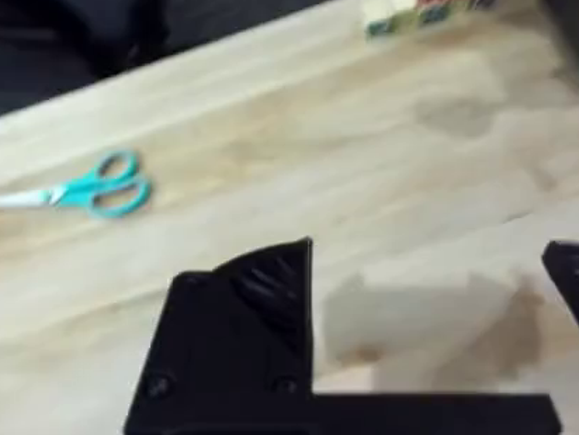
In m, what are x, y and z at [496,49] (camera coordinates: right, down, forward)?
(0.227, -0.183, 0.548)

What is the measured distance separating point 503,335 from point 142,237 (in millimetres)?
384

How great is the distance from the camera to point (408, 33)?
22.56 inches

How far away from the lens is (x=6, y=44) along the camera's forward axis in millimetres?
1033

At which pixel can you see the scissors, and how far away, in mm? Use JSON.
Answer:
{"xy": [82, 193], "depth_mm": 582}

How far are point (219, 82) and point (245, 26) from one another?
1121 millimetres

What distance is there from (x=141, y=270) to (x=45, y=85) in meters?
0.77

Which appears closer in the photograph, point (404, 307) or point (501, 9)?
point (404, 307)

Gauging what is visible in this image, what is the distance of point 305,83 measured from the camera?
57.9cm

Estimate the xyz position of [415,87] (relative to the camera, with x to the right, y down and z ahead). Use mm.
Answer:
(138, -142, 554)

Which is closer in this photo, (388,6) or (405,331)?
(405,331)

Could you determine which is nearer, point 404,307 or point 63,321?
point 404,307

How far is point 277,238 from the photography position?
538 mm

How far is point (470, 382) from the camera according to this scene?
1.543ft

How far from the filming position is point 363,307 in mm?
505

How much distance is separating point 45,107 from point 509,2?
556 millimetres

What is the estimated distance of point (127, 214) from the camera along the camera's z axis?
1.893 ft

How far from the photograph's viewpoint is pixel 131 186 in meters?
0.58
